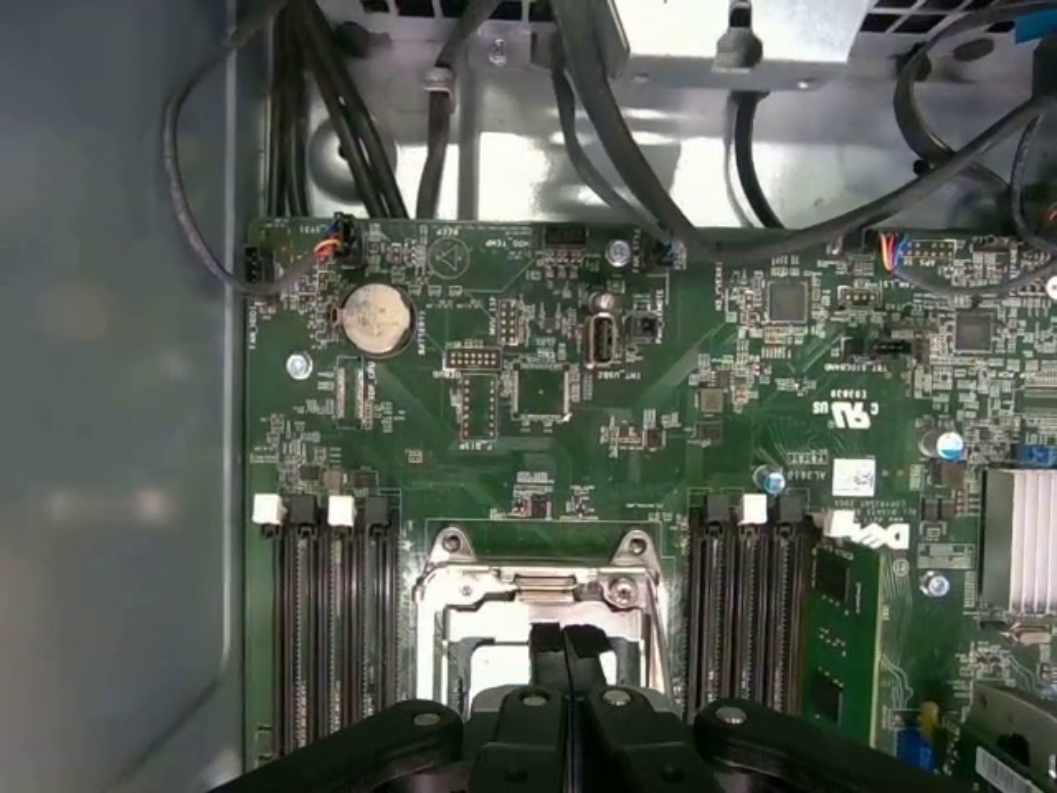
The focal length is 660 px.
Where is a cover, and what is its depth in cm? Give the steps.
Position in the image: (497, 582)
Edges: (417, 620), (667, 611)
Apparent size = √((667 - 417)² + (620 - 611)²) = 250 px
Physical size ≈ 7.4 cm
Depth = focal length · physical size / apparent size = 660 · 7.4 / 250 = 19.5 cm
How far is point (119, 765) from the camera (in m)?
0.140
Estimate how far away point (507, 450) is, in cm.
19.7
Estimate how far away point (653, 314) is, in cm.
19.6
